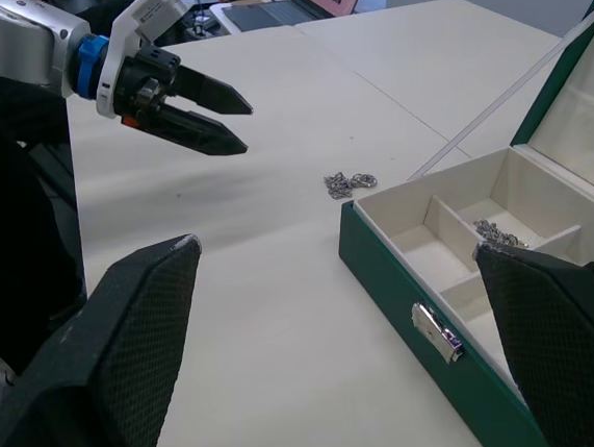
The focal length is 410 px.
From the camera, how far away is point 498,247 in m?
0.093

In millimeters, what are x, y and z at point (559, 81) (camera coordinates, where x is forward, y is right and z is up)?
(315, 211, 114)

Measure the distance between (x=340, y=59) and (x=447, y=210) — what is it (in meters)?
0.394

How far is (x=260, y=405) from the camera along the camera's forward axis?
0.813 feet

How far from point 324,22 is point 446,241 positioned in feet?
1.920

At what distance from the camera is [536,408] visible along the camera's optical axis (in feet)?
0.257

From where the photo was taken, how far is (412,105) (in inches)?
20.27

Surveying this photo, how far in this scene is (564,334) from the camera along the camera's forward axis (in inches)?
2.74

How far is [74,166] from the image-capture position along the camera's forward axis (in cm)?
43.9

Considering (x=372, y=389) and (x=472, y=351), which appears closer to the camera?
(x=472, y=351)

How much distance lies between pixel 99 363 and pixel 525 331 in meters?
0.078

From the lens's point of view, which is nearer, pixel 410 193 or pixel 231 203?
pixel 410 193

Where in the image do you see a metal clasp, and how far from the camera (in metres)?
(438, 332), 0.222 metres

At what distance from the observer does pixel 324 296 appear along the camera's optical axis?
1.001ft

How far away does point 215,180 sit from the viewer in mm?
410

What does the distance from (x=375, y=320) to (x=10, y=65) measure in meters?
0.328

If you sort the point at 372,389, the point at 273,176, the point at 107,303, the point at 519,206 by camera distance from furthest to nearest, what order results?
the point at 273,176 → the point at 519,206 → the point at 372,389 → the point at 107,303

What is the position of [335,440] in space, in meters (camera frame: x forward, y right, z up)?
(0.233, 0.022, -0.124)
